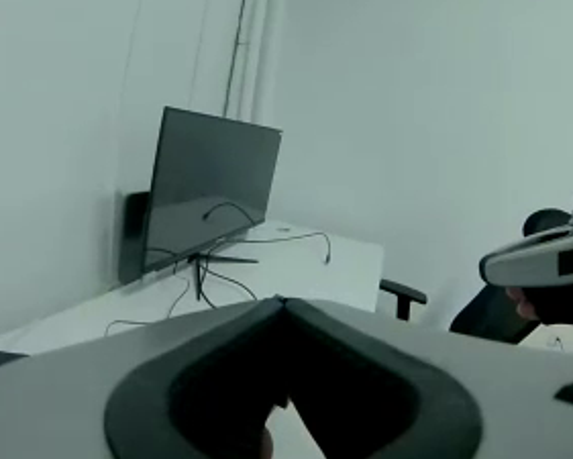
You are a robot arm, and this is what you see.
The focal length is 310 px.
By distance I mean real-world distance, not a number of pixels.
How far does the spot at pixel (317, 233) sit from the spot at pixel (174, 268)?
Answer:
about 30.7 inches
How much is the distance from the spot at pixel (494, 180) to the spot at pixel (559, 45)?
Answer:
about 30.6 inches
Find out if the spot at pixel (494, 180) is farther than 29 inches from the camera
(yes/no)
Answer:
yes
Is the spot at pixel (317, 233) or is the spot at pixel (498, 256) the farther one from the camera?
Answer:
the spot at pixel (317, 233)
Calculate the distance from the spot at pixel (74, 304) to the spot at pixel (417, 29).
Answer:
about 68.1 inches
